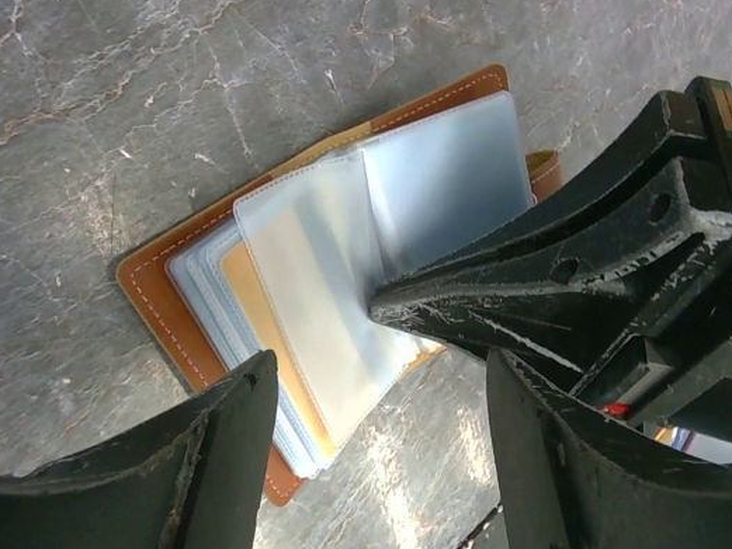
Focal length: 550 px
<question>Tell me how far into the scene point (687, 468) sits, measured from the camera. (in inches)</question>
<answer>2.7 in.</answer>
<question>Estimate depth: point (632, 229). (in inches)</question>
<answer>5.5 in.</answer>
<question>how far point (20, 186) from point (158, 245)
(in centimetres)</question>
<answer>3.6 cm.</answer>
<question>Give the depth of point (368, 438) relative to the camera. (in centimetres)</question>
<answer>23.1 cm.</answer>
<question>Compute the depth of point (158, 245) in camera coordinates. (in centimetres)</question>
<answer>16.1 cm.</answer>
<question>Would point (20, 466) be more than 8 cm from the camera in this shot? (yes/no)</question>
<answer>Yes.</answer>
